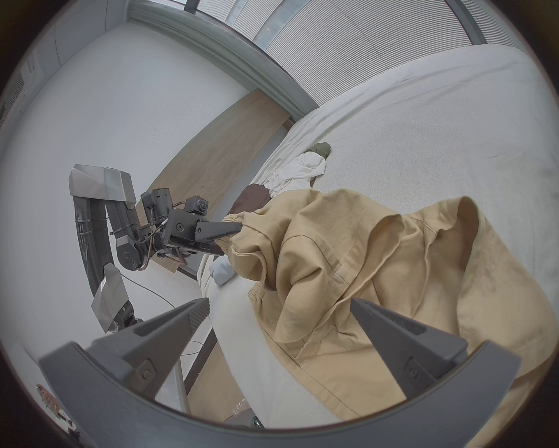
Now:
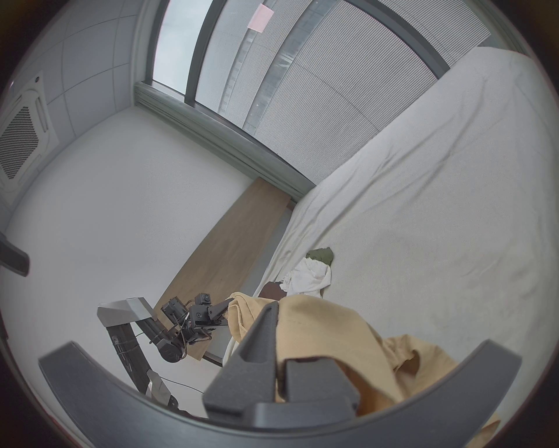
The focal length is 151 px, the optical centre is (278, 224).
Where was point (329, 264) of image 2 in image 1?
[325, 157]
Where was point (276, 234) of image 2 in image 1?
[268, 150]
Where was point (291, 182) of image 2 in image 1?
[293, 98]
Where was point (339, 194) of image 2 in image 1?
[345, 106]
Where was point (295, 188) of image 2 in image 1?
[297, 106]
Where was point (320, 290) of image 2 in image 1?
[311, 179]
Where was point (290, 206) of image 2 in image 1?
[287, 125]
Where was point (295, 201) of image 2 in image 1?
[294, 120]
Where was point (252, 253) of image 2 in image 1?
[239, 164]
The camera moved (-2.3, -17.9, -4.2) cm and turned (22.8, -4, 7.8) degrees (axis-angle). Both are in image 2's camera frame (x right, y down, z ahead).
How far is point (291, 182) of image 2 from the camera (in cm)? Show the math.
Match in image 1: (293, 98)
Lens distortion: too large to triangulate
Estimated depth ≈ 135.3 cm
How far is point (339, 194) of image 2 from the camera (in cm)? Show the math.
Match in image 1: (345, 106)
Lens distortion: too large to triangulate
Estimated depth ≈ 77.0 cm
